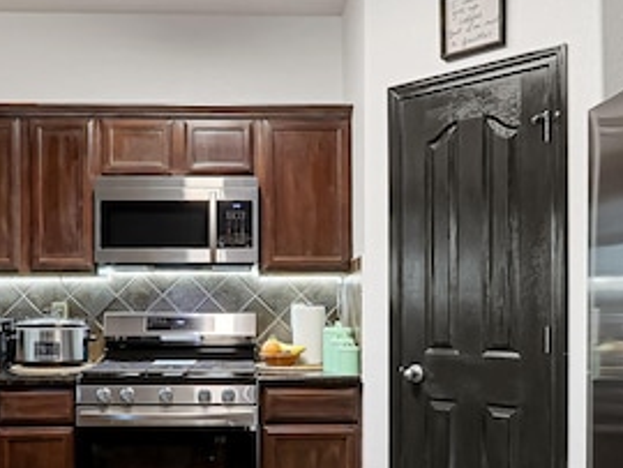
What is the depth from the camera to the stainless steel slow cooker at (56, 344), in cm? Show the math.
Opposite edges: (14, 341), (88, 341)
Real size across the line of sight ≈ 36.3 cm
Apparent size = 88 - 14 = 74 px
Focal length ≈ 770 px
Depth = focal length × real size / apparent size = 770 × 36.3 / 74 = 377.7 cm
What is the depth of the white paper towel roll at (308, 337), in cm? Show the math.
Opposite edges: (310, 303), (303, 364)
Real size across the line of sight ≈ 31.3 cm
Apparent size = √((310 - 303)² + (364 - 303)²) = 61 px
Depth = focal length × real size / apparent size = 770 × 31.3 / 61 = 395.1 cm
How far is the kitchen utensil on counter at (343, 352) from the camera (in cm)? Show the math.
Opposite edges: (339, 322), (339, 376)
Real size across the line of sight ≈ 25.2 cm
Apparent size = 376 - 322 = 54 px
Depth = focal length × real size / apparent size = 770 × 25.2 / 54 = 359.3 cm
